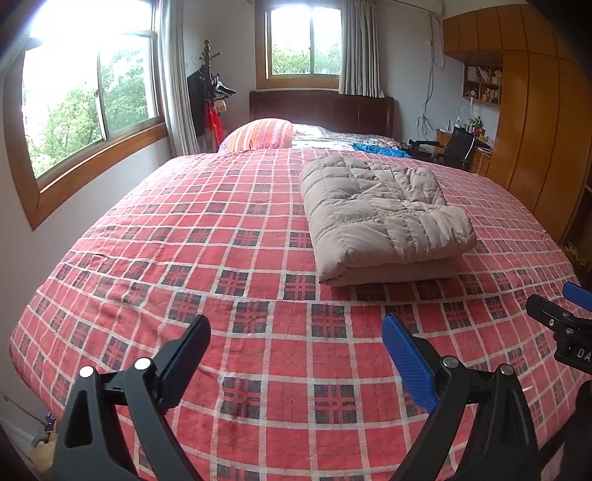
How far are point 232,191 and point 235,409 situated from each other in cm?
46.9

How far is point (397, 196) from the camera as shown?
341mm

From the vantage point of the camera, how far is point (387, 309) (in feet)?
0.90

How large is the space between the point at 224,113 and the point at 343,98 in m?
1.53

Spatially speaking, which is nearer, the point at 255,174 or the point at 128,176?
the point at 255,174

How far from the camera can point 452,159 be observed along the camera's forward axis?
188.0 centimetres

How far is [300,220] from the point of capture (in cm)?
43.1

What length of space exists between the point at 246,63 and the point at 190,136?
4.526ft

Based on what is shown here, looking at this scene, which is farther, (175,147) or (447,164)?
(447,164)

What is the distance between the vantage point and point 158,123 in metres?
1.49

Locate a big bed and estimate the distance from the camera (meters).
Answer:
(259, 370), 0.216 meters

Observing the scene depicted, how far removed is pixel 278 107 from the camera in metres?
2.39

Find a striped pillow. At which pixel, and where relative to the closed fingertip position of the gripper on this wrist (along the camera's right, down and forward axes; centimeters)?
[259, 133], offset (-25.2, -85.9, 129.4)

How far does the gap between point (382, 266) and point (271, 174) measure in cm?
44.7

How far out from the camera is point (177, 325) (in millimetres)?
250

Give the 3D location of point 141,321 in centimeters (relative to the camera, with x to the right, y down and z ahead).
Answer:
(-21.2, 9.6, 24.7)

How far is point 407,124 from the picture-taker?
2.42 meters

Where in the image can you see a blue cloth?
(381, 151)

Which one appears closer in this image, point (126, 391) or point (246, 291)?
point (126, 391)

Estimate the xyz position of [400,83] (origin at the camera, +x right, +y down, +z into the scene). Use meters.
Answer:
(1.350, -2.163, 2.079)
